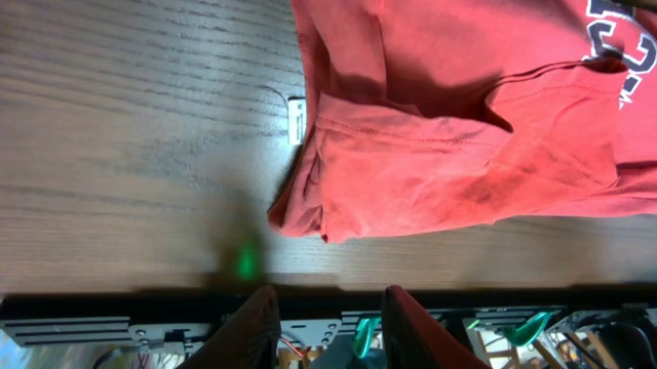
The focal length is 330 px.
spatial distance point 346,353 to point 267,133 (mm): 304
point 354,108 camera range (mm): 155
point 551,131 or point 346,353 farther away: point 346,353
